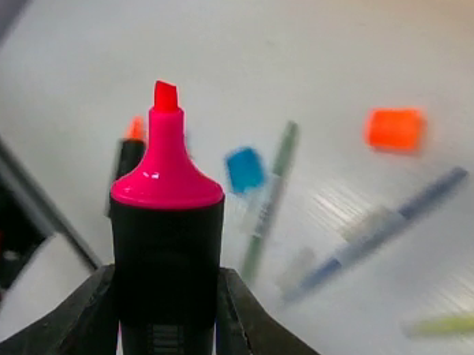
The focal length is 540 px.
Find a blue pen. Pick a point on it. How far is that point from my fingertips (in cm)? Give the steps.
Where the fingertips would meet: pixel (167, 279), depth ≈ 14.9 cm
Blue pen: pixel (444, 186), depth ≈ 32.2 cm
Forward = object depth - fingertip depth = 32.2 - 14.9 = 17.3 cm
Right of the fingertips ≈ 16.1 cm
Down from the fingertips ≈ -3.4 cm
Total distance = sqrt(forward^2 + right^2 + down^2) = sqrt(17.3^2 + 16.1^2 + (-3.4)^2) = 23.9 cm
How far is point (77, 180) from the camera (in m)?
0.54
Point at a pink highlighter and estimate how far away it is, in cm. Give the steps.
Pixel: (165, 206)
Opposite edges: (115, 250), (219, 250)
Span in the image = 219 - 115 = 104 px
Actual span ≈ 2.6 cm
Depth = focal length * actual span / span in the image = 540 * 2.6 / 104 = 13.5 cm
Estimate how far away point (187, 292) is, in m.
0.14
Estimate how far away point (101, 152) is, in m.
0.53
